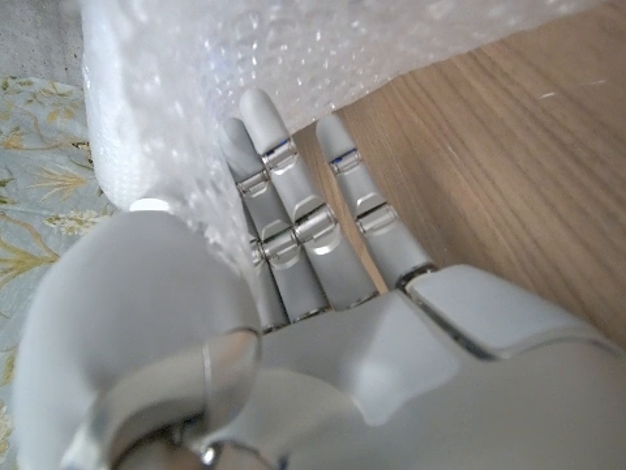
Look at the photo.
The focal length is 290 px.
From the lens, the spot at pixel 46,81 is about 71.3 cm away.
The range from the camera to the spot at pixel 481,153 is 18.8 cm.
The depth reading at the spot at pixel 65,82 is 76.4 cm.
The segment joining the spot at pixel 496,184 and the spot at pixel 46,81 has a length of 104.8 cm.
